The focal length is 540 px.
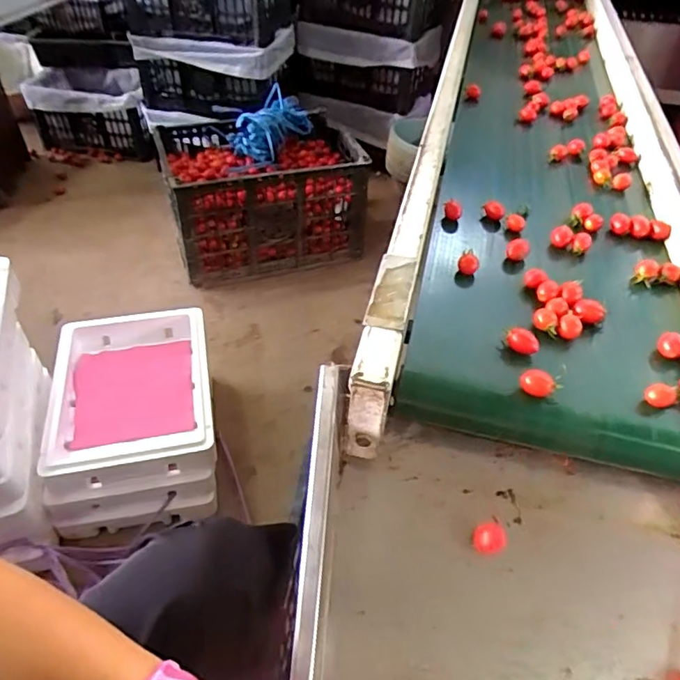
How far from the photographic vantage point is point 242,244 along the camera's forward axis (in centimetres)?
136.0

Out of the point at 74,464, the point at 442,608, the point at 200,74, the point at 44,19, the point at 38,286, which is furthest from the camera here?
the point at 44,19

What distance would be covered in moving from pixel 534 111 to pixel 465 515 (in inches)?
29.76

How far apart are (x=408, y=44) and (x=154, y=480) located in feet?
4.524

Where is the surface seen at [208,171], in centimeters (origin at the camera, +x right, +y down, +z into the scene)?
(-30.9, -39.6, 127.2)

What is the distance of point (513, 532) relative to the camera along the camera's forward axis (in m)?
0.507

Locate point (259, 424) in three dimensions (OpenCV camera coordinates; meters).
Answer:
(-0.163, 0.171, 1.094)

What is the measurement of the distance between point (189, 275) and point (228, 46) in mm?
623

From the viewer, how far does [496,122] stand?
93.0cm

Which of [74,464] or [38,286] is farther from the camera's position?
[38,286]

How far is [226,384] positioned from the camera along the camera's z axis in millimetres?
1190

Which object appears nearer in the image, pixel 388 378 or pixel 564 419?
pixel 388 378

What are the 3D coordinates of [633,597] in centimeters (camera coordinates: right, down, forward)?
(26.1, 22.9, 48.1)

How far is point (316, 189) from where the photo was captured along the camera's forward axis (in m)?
1.340

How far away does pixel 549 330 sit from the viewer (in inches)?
21.98

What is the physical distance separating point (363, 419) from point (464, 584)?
0.185m

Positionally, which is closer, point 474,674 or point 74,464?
point 474,674

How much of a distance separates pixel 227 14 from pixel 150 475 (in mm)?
1153

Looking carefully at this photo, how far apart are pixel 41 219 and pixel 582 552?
1536mm

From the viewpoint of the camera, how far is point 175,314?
1064 mm

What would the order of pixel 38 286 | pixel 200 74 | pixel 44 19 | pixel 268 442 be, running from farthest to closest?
pixel 44 19
pixel 200 74
pixel 38 286
pixel 268 442

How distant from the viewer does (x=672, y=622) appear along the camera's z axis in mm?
473

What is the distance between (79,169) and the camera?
1.745 metres
